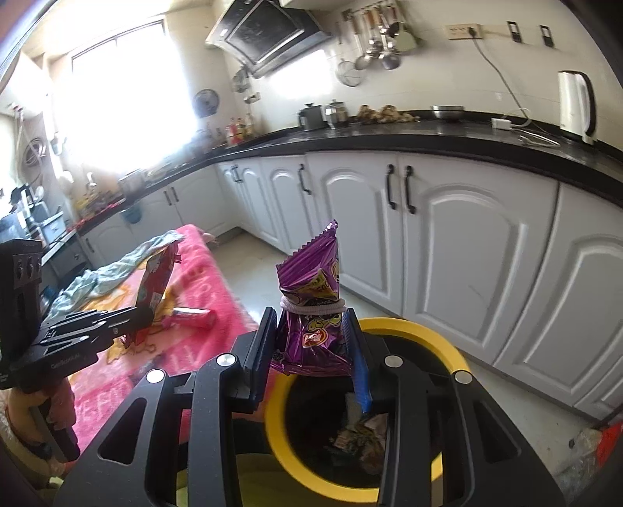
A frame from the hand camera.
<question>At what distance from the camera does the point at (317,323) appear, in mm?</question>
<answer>about 108 millimeters</answer>
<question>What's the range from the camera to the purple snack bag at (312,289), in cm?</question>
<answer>about 10.4 centimeters</answer>
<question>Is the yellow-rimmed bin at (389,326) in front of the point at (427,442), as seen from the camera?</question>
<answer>no</answer>
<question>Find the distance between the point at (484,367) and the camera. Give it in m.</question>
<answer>about 0.595 meters</answer>
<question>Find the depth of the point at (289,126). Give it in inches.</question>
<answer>about 65.1 inches</answer>
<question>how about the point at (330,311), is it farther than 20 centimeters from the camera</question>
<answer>no</answer>
